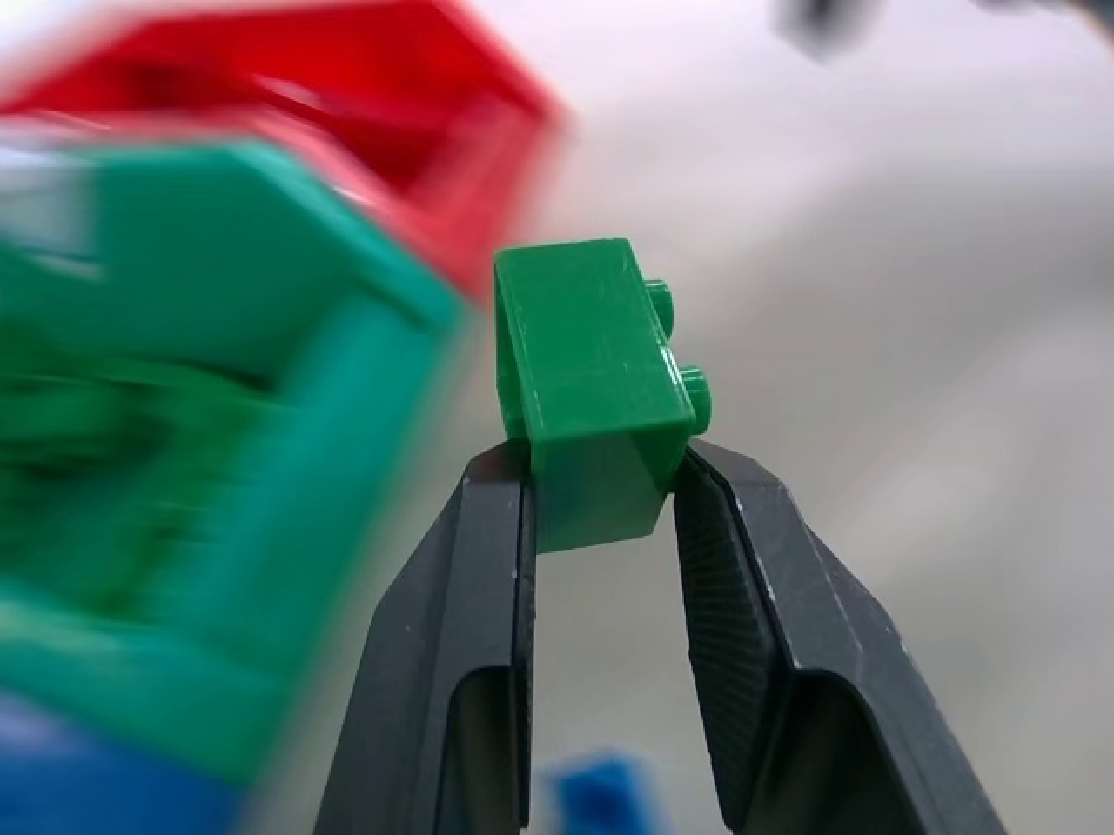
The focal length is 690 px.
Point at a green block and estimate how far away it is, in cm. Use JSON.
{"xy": [594, 387], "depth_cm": 8.6}
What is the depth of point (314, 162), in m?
0.181
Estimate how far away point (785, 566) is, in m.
0.066
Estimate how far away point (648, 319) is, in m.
0.093
